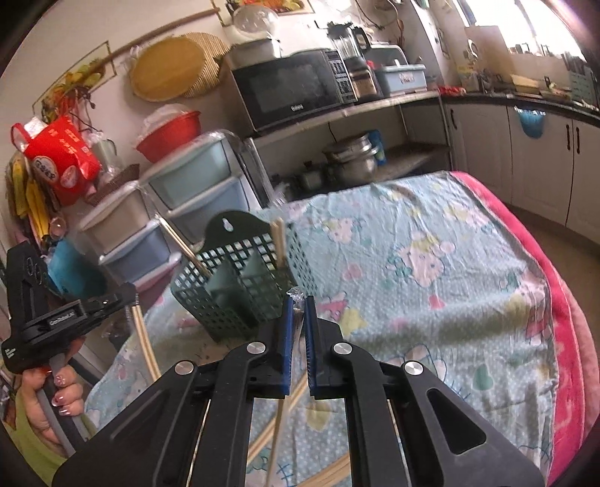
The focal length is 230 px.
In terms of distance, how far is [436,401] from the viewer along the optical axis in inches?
1.83

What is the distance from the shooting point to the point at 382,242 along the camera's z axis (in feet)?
1.221

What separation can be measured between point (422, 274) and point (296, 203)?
0.452m

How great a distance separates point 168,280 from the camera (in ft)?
2.598

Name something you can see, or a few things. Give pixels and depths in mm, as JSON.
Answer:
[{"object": "basket", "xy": [240, 285], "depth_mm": 241}]

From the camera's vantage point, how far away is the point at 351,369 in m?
0.064

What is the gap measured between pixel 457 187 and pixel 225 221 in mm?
491

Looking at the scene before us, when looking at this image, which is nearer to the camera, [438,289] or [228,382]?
[228,382]

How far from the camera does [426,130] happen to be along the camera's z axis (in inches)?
47.05

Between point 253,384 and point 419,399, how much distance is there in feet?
0.165

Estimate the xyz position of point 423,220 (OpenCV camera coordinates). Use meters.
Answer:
(0.231, -0.047, 0.379)

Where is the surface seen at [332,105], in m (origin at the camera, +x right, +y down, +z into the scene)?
(0.136, -0.558, 0.780)

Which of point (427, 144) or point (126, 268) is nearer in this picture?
point (126, 268)

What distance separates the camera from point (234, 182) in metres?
0.763

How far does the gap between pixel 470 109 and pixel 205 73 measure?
1.390 m

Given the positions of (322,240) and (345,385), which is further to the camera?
(322,240)

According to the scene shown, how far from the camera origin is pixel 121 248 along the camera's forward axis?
2.215ft

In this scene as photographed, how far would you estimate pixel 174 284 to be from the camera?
27.6cm
